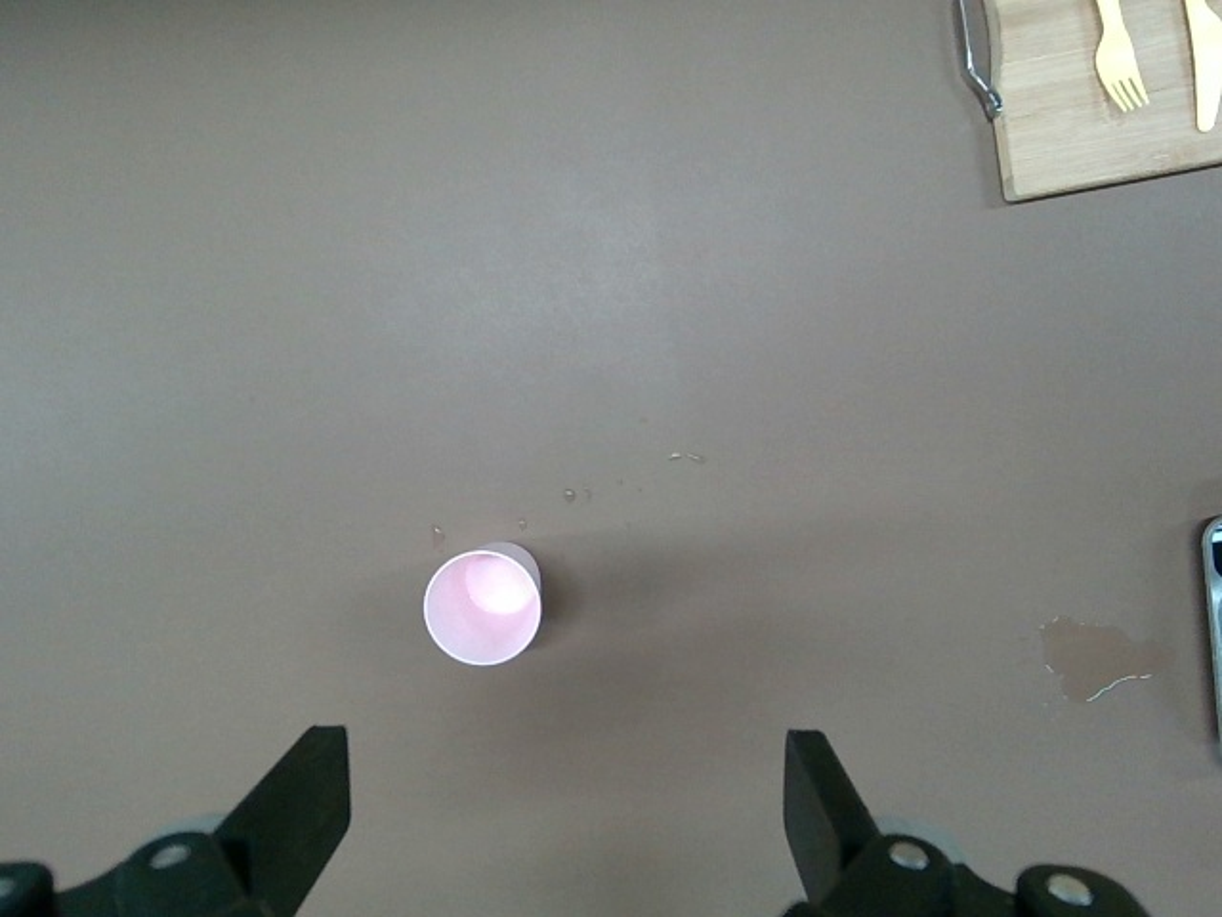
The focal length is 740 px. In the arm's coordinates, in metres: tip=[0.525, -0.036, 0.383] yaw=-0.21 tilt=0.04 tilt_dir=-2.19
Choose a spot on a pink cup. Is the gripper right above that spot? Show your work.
Pink cup: at (482, 600)
Going straight down, the gripper lands at: (612, 483)
Error right in the picture ≈ -0.100 m
Error up in the picture ≈ -0.087 m
Picture right, in the arm's axes = (cos(yaw), sin(yaw)) = (cos(-0.21), sin(-0.21)) = (0.978, -0.208)
Picture up, in the arm's axes = (-sin(yaw), cos(yaw)) = (0.208, 0.978)
Move = error right · picture right + error up · picture up = -0.100 · (0.978, -0.208) + (-0.087) · (0.208, 0.978) = (-0.116, -0.064) m
Target = tip + move = (0.525, -0.036) + (-0.116, -0.064) = (0.409, -0.100) m
Length of the move = √((-0.116)² + (-0.064)²) = 0.132 m
Lined up (within 0.02 m)? 0.132 ≥ 0.02, so no
